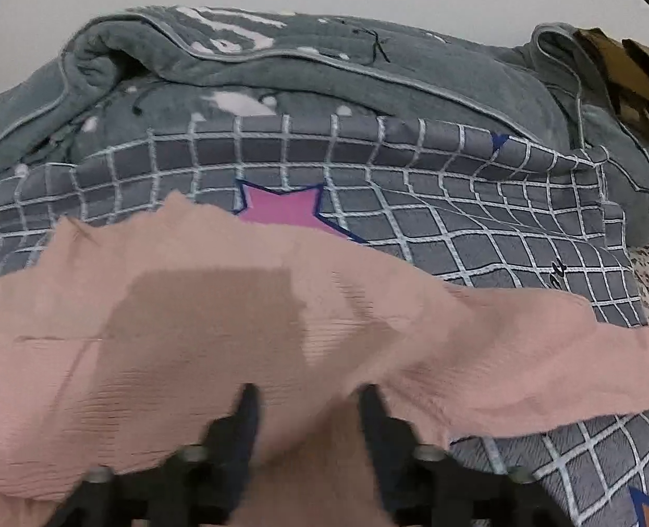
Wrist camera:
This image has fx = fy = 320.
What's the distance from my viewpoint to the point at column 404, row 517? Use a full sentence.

Measured from the camera, the point at column 404, row 517 is 57 mm away.

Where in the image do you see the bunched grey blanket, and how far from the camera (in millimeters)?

column 315, row 86, 292 mm

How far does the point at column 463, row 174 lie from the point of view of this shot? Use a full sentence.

The distance between the camera and the point at column 463, row 174 comes out to 329 mm.

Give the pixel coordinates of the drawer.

I don't see the drawer anywhere in the frame.

